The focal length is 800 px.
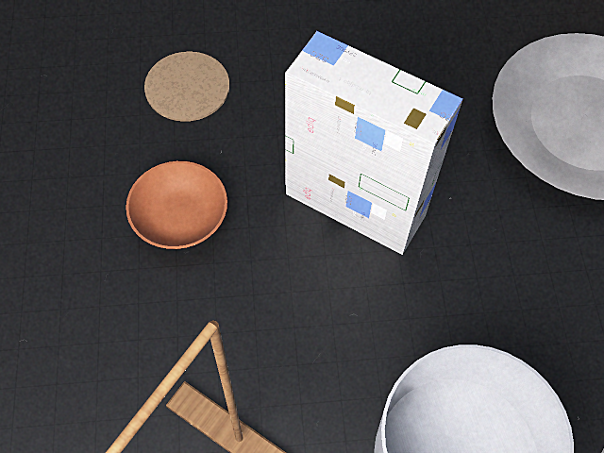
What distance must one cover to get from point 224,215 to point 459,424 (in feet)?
1.08

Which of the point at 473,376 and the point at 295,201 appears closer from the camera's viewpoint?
the point at 473,376

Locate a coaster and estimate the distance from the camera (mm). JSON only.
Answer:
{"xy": [187, 86], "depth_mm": 992}

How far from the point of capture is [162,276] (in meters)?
0.88

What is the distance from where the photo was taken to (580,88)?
3.282 feet

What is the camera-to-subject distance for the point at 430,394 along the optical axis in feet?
2.68

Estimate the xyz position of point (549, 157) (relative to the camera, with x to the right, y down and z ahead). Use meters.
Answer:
(0.294, -0.082, 0.949)

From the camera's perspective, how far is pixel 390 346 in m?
0.84

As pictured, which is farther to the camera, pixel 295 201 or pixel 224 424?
pixel 295 201

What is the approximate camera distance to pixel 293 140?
2.690 feet

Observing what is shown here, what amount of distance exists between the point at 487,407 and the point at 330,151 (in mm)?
303

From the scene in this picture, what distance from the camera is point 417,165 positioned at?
0.74 metres

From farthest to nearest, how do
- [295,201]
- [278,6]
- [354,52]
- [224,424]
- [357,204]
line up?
[278,6]
[295,201]
[357,204]
[224,424]
[354,52]

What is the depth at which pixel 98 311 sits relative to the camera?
0.86 m

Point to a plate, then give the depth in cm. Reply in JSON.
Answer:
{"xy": [595, 116], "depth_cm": 98.1}

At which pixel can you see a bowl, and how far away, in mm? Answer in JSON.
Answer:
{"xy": [176, 205], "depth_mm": 914}

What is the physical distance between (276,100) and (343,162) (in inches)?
8.71

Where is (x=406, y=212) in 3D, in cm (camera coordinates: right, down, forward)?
(10.6, -1.4, 81.5)

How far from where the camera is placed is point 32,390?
817 mm

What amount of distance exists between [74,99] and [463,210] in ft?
1.61

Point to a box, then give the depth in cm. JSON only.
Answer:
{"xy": [364, 140], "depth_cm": 74.9}
